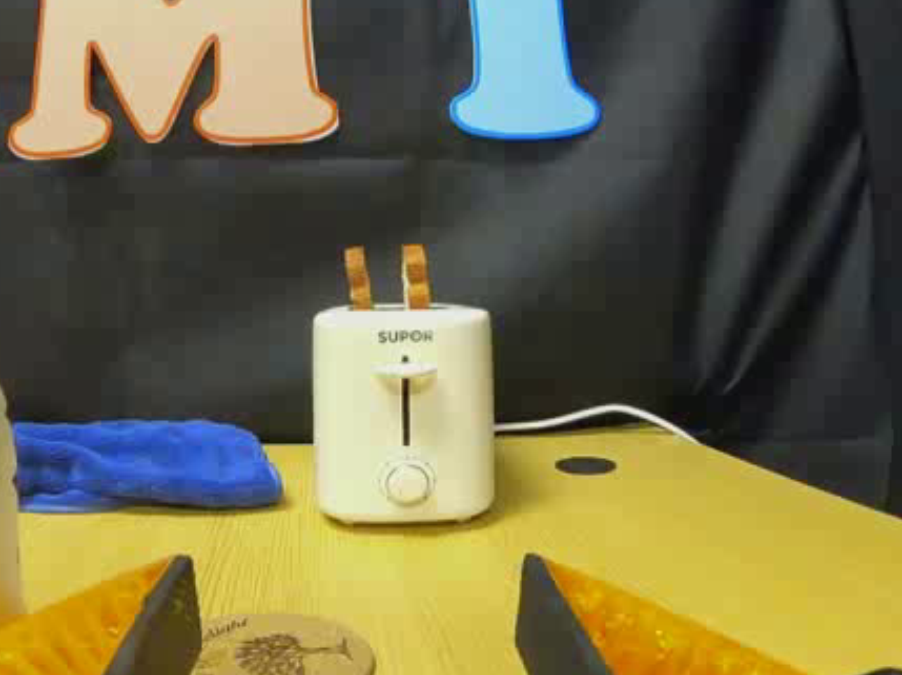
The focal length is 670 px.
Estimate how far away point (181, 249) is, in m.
0.710
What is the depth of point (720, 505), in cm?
45.7
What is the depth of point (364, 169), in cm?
72.6
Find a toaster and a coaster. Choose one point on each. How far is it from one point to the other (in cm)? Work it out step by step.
Toaster: at (404, 415), depth ≈ 45.6 cm
Coaster: at (278, 663), depth ≈ 26.5 cm
Gap in the image plane ≈ 11.7 cm
Depth gap = 45.6 - 26.5 = 19.1 cm
Total distance = √(gap in the image plane² + depth gap²) = √(11.7² + 19.1²) = 22.4 cm
